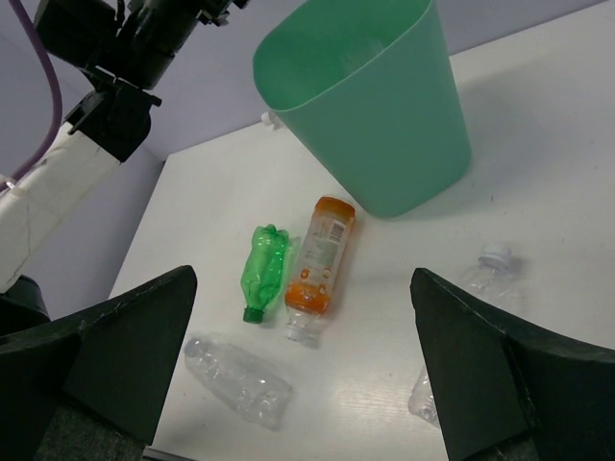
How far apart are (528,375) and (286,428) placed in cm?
49.7

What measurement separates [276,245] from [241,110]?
41.9 cm

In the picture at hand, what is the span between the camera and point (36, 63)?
847mm

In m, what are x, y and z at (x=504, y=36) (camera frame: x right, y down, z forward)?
(0.320, -0.325, 0.632)

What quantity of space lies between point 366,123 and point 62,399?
1.279 ft

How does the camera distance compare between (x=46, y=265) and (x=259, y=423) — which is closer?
(x=259, y=423)

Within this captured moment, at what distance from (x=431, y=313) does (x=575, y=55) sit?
0.613 m

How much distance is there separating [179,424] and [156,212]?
0.535 meters

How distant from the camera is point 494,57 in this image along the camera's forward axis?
62.6 centimetres

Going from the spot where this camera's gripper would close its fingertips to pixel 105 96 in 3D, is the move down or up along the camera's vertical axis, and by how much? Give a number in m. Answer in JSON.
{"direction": "up", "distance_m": 0.152}

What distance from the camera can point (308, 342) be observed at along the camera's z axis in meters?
0.541

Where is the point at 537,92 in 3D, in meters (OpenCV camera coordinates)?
(0.325, -0.198, 0.547)

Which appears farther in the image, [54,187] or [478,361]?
[54,187]

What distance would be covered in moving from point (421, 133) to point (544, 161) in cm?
18.0

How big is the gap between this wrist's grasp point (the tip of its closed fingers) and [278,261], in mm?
468

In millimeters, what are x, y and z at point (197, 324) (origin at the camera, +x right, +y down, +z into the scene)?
(-213, 173, 677)

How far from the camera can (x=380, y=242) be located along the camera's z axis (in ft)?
1.845

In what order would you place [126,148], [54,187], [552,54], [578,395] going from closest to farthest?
[578,395] → [54,187] → [126,148] → [552,54]

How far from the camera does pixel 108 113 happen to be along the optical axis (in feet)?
1.264

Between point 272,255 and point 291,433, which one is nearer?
point 291,433

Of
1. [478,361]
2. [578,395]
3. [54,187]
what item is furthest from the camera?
[54,187]

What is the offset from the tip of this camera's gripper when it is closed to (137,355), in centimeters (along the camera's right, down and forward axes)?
(-4.4, 1.6, -4.5)

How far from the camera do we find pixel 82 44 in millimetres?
353

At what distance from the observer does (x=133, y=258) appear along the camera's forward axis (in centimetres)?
90.0

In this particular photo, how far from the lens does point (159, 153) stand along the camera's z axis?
107.4 cm

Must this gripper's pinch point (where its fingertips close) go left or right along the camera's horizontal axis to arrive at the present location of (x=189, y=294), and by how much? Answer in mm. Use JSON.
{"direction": "left", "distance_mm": 43}

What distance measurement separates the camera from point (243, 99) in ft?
2.795
